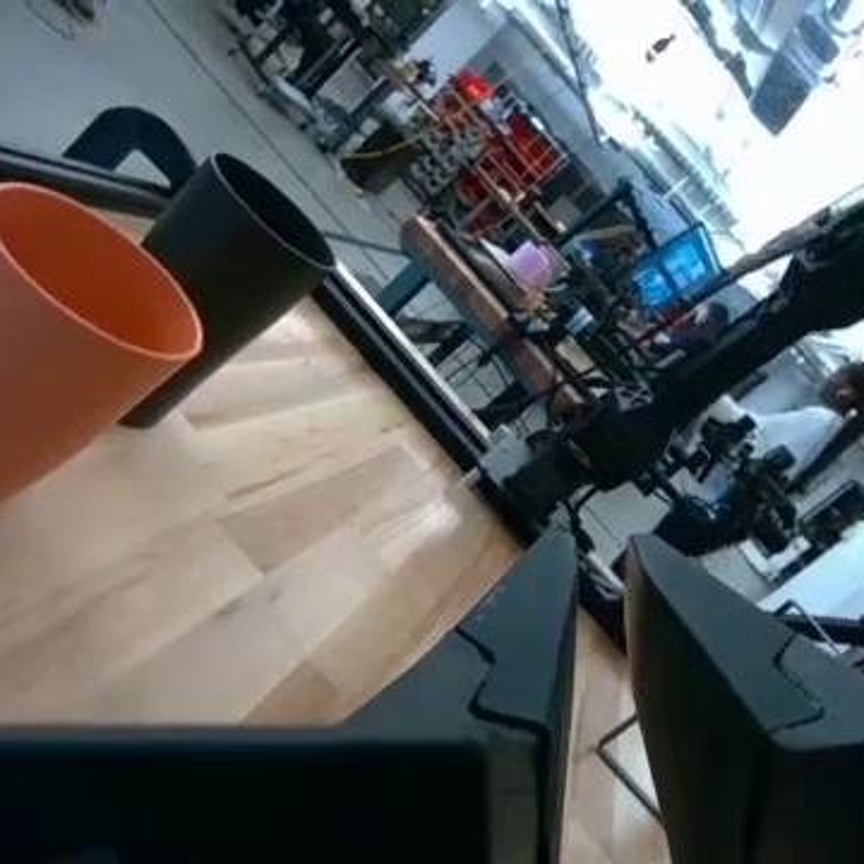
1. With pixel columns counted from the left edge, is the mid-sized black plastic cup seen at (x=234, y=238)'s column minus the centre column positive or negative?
negative
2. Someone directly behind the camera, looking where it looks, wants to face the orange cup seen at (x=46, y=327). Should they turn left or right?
left
